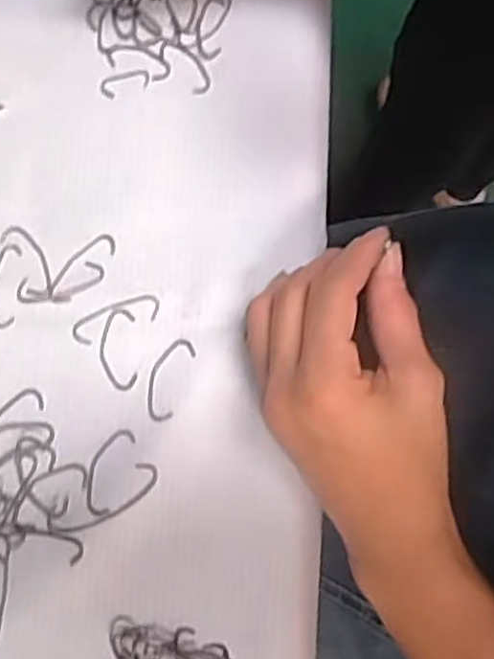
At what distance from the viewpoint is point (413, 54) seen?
0.784 m

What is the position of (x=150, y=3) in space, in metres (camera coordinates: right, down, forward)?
(-0.049, -0.162, 0.381)

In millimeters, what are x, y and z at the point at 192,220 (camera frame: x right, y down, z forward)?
(-26, -51, 356)

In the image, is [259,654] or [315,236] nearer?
[259,654]

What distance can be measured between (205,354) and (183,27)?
0.168 metres

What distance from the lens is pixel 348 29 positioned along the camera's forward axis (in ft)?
3.604

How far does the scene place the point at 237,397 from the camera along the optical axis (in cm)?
33.3

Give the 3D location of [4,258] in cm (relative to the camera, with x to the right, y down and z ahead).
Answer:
(-11.4, -3.3, 34.1)

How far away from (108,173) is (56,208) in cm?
3.0

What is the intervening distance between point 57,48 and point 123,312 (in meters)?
0.139

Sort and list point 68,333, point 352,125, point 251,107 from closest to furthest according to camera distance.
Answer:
point 68,333, point 251,107, point 352,125

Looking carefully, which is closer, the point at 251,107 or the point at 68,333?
the point at 68,333

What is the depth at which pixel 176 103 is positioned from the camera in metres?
0.370

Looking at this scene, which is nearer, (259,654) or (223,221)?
(259,654)

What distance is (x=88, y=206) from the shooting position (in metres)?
0.353

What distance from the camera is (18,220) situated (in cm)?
34.7

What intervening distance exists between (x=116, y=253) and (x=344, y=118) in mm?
816

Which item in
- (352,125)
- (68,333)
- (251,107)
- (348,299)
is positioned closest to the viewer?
(348,299)

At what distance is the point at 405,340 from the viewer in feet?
0.987

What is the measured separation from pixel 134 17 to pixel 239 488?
236 millimetres

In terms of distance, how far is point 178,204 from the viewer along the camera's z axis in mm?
357

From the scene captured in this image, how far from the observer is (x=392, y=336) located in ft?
0.992

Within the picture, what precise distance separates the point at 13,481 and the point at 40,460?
15 millimetres
